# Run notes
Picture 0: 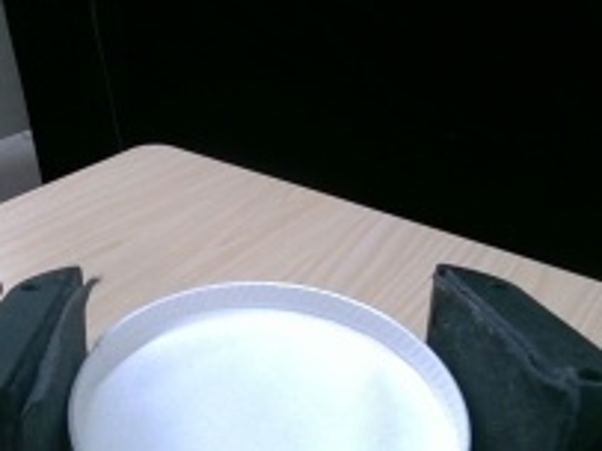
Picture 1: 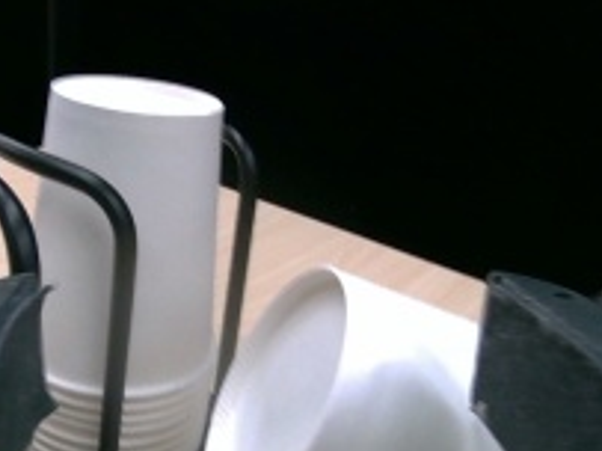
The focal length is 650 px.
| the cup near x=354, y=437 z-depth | 105mm |
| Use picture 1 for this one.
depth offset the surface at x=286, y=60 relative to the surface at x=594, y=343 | 1183mm |
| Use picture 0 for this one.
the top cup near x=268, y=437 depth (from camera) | 83mm |
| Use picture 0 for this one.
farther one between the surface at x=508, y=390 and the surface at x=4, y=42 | the surface at x=4, y=42 |
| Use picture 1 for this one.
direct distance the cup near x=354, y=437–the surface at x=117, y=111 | 116mm |
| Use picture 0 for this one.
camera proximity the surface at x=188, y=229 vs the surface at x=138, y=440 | the surface at x=138, y=440 |
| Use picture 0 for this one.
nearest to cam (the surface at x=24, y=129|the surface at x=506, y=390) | the surface at x=506, y=390 |
